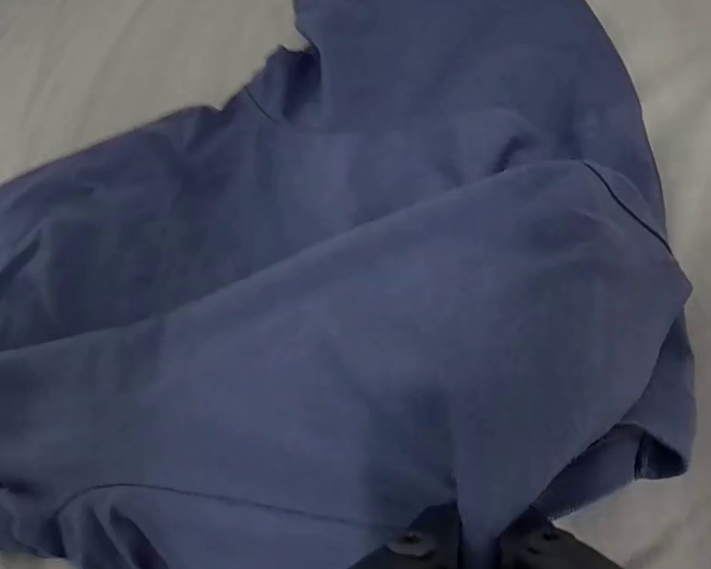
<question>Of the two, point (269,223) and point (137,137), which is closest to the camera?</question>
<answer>Point (269,223).</answer>
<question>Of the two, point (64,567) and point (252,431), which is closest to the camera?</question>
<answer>Point (252,431).</answer>
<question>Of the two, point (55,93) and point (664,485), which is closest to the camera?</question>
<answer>Point (664,485).</answer>
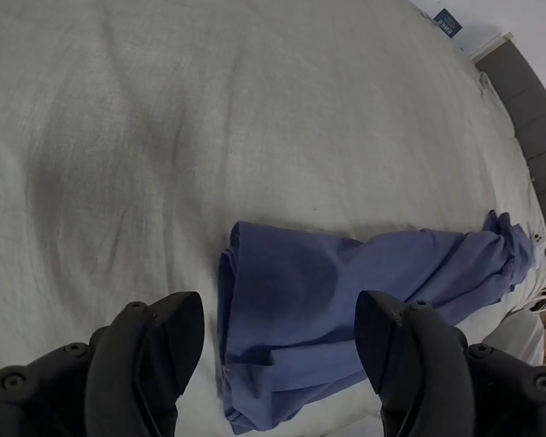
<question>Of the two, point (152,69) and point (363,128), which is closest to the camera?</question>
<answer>Point (152,69).</answer>
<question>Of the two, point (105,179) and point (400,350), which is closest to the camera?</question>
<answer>Point (400,350).</answer>
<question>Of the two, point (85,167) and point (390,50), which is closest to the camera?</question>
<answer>Point (85,167).</answer>
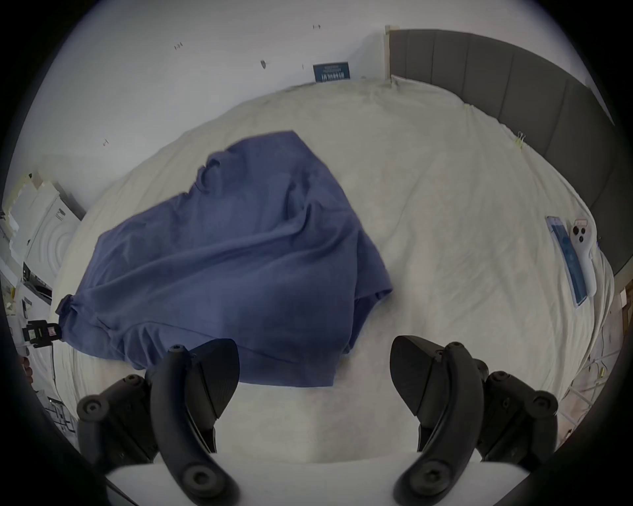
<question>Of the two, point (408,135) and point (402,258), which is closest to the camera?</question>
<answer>Point (402,258).</answer>
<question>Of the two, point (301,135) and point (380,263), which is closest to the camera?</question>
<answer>Point (380,263).</answer>
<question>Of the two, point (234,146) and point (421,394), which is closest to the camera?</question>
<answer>Point (421,394).</answer>
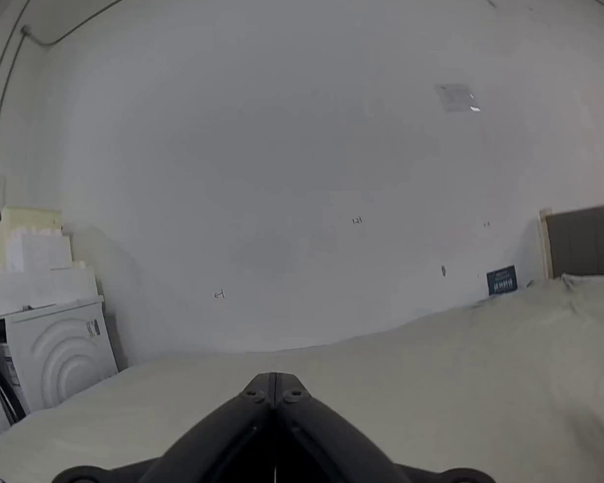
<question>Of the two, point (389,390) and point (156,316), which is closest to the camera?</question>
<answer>Point (389,390).</answer>
